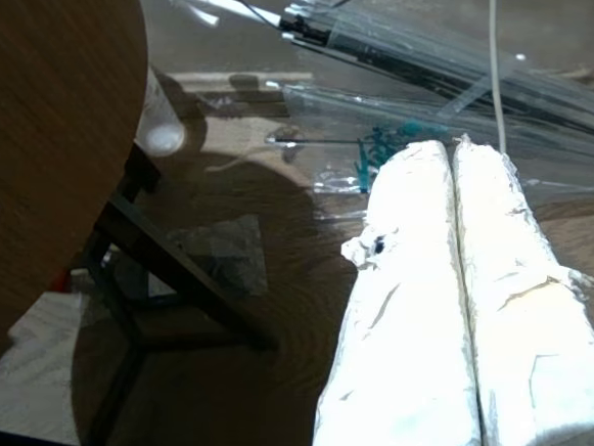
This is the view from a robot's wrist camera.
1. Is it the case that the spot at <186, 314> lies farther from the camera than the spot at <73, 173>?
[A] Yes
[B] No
A
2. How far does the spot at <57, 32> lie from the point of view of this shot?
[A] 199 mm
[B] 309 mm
B
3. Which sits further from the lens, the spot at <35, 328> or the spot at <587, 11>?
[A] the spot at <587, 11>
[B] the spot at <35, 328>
B
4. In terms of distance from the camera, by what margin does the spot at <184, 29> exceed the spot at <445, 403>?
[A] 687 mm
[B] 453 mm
A
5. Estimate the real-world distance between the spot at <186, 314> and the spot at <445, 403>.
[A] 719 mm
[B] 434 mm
A
